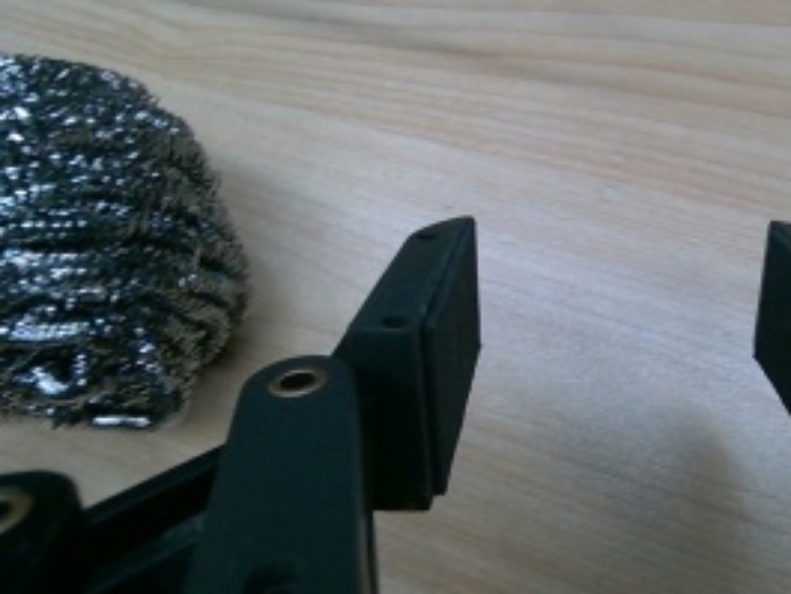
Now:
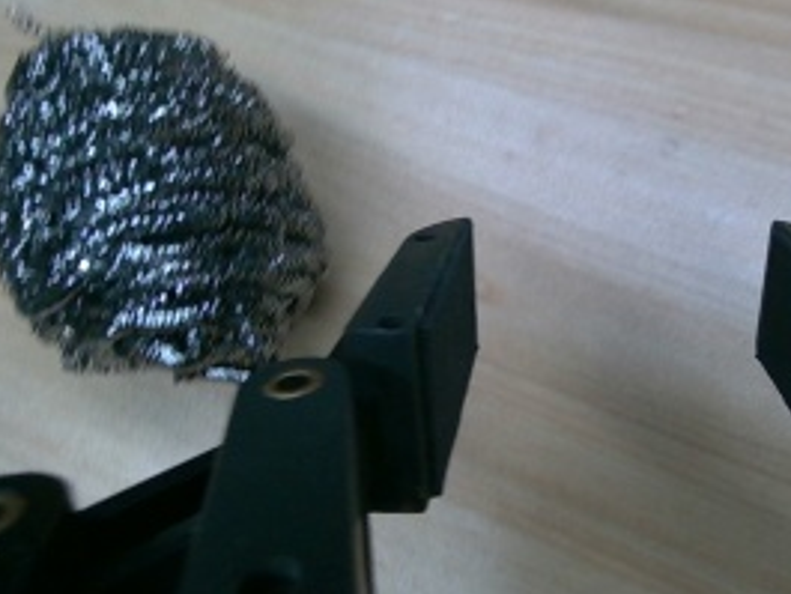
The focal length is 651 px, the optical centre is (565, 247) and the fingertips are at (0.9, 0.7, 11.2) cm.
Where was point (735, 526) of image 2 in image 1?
[703, 576]
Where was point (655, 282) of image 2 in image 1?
[603, 320]
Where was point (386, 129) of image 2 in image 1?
[321, 184]
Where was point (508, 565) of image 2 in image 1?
out of view
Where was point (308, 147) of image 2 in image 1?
[239, 203]
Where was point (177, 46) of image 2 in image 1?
[103, 77]
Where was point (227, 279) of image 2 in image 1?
[128, 293]
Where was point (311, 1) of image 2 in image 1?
[252, 72]
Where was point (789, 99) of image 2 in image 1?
[720, 149]
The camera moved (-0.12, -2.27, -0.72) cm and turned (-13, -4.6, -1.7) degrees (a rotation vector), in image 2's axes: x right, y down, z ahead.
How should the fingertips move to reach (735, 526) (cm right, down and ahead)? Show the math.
Match in image 1: (703, 576)
Lens distortion: small
Corrected for the turn = (703, 576) rotated by (13, 4.6, 1.7) degrees = (738, 416)
Disparity in y = 416 - 526 = -110 px
Pixels from centre = 416 - 247 = 169 px
Depth = (focal length * move down - pixels from centre * move ahead) / disparity = (651 * (-2.27) - 169 * (-0.72)) / (-110) = (-1477.77 - (-121.68)) / (-110) = -1356.09 / (-110) = 12.3 cm
Right of the camera = (x - centre x) * depth / focal length = (735 - 565) * 12.3 / 651 = 3.2 cm
Down from the camera = (y - centre y) * depth / focal length = (526 - 247) * 12.3 / 651 = 5.3 cm
Offset = (right, down, depth) - fingertips = (3.2, 5.3, 12.3) - (0.9, 0.7, 11.2) = (2.3, 4.6, 1.1) cm
Between the fingers? no
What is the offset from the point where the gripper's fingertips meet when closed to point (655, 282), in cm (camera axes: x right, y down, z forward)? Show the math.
Match in image 1: (603, 320)
Lens distortion: small
Corrected for the turn = (603, 320) rotated by (13, 4.6, 1.7) degrees = (656, 173)
Disparity in y = 173 - 282 = -109 px
Pixels from centre = 173 - 247 = -74 px
Depth = (focal length * move down - pixels from centre * move ahead) / disparity = (651 * (-2.27) - (-74) * (-0.72)) / (-109) = (-1477.77 - 53.28) / (-109) = -1531.05 / (-109) = 14.0 cm
Right of the camera = (x - centre x) * depth / focal length = (655 - 565) * 14.0 / 651 = 1.9 cm
Down from the camera = (y - centre y) * depth / focal length = (282 - 247) * 14.0 / 651 = 0.8 cm
Offset = (right, down, depth) - fingertips = (1.9, 0.8, 14.0) - (0.9, 0.7, 11.2) = (1.0, 0.1, 2.8) cm
Between the fingers? no
